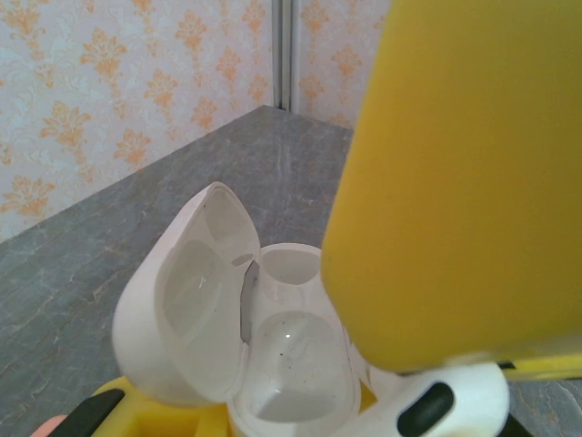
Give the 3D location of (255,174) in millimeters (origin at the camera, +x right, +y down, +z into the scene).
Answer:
(-44, -65, 518)

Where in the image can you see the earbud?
[436, 405]

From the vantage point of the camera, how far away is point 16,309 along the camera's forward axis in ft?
1.095

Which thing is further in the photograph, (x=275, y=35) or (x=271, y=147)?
(x=275, y=35)

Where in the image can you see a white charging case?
(273, 364)

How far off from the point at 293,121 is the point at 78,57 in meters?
0.354

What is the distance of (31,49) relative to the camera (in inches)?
14.26

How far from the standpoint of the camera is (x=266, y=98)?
719 millimetres

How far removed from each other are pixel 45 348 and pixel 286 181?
33.2 cm

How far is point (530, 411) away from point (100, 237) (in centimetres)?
44.3

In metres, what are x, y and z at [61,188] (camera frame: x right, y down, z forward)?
(-0.279, -0.038, 0.439)

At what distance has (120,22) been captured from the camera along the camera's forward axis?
1.397 ft

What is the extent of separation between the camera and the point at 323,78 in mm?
679

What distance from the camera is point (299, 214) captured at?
0.448m

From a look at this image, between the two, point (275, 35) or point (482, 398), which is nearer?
point (482, 398)

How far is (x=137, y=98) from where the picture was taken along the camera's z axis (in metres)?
0.482

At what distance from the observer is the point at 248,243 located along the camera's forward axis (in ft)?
0.305

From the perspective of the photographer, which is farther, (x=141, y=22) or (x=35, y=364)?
(x=141, y=22)

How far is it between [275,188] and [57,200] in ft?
0.898
